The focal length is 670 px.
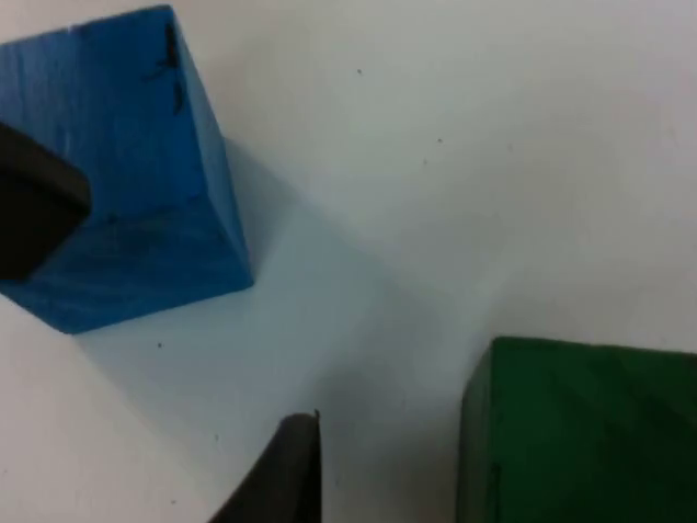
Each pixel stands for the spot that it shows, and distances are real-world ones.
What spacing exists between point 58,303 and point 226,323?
0.04 m

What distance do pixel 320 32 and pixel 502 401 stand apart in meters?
0.13

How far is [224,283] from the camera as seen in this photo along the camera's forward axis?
0.527ft

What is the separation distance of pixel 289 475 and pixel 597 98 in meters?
0.14

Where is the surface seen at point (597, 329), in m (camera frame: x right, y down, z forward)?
(0.059, 0.016, 0.160)

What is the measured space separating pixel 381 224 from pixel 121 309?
6.8 cm

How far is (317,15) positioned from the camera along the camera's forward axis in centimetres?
20.1

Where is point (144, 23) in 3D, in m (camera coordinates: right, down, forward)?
(-0.042, -0.049, 0.139)

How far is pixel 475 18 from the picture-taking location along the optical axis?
198 millimetres

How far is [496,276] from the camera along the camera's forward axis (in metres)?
0.17

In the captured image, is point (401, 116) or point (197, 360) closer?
point (197, 360)

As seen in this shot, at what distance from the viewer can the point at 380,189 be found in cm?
17.7

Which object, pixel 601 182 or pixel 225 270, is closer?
pixel 225 270

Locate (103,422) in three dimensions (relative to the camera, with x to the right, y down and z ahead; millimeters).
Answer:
(-57, 38, 156)

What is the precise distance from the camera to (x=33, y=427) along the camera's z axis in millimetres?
156

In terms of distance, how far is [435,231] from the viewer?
172mm

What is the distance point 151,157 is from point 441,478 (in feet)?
0.30

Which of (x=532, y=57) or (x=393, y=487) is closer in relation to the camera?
(x=393, y=487)

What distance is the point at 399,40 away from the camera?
19.6 centimetres

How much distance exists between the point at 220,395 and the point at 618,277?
0.330ft

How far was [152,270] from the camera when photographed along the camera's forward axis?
14.5 cm
